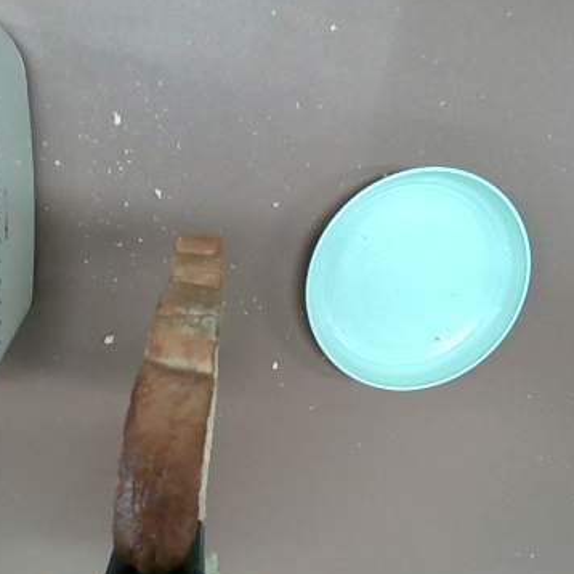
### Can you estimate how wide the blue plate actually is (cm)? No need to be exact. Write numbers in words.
Twenty centimetres

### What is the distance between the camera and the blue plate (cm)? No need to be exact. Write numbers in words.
Fifty-four centimetres

